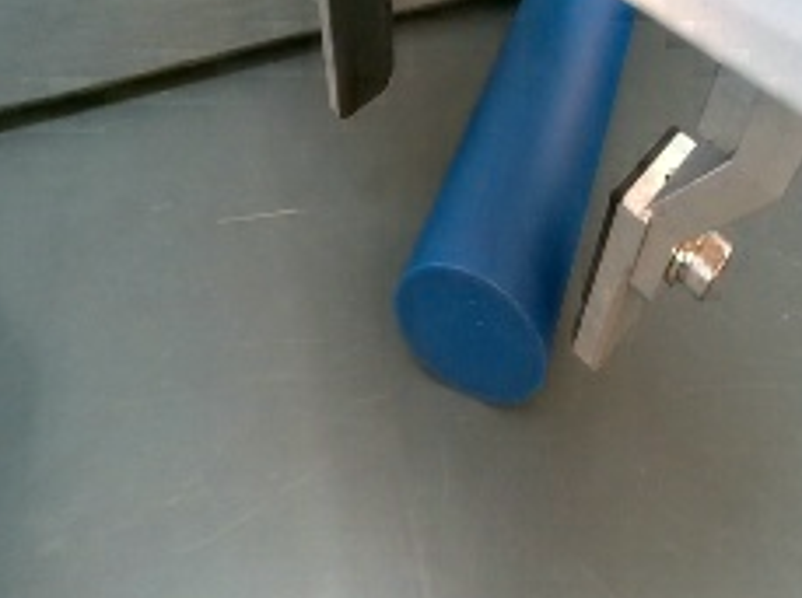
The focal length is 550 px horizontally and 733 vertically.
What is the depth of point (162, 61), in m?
0.22
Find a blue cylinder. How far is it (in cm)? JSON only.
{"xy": [485, 278], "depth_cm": 12.2}
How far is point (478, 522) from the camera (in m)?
0.14
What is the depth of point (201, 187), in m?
0.20
